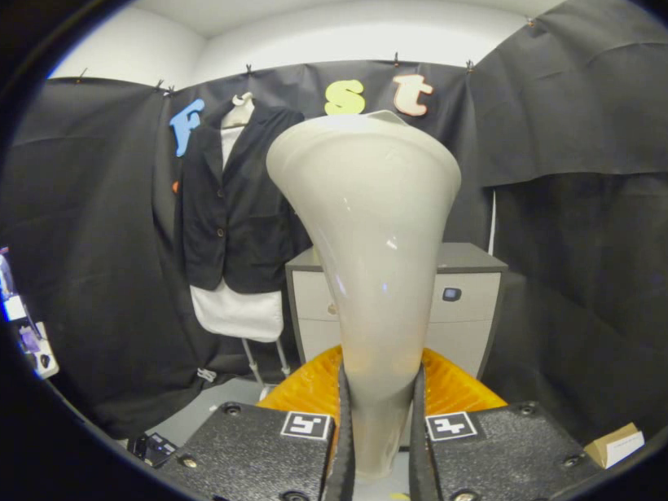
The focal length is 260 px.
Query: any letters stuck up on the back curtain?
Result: Yes, colourful ones.
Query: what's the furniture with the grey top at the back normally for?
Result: It's a cabinet with drawers, used for storing things.
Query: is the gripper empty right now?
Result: No, it's holding something.
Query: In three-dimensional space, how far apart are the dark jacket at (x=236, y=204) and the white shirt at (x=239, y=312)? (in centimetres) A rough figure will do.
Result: 34
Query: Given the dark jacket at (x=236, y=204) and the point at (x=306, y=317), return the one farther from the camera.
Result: dark jacket at (x=236, y=204)
